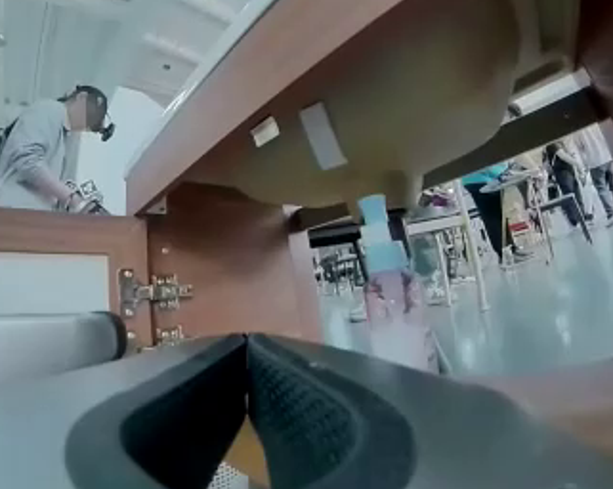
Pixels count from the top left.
Input: Which has more distance from the camera: the surface at [356, 2] or the surface at [10, 25]?
Output: The surface at [10, 25].
Input: What's the camera depth reading for the surface at [409, 79]?
Output: 0.191 meters.
Input: The surface at [100, 16] — depth?
Output: 1.415 meters.
Input: Give me the range from the camera to the surface at [121, 23].
Output: 1.575 meters.
Input: In this picture, how far from the camera is the surface at [486, 339]?
Output: 0.791 meters.
Input: What's the range from the camera to the surface at [115, 199]?
Output: 2.843 meters.
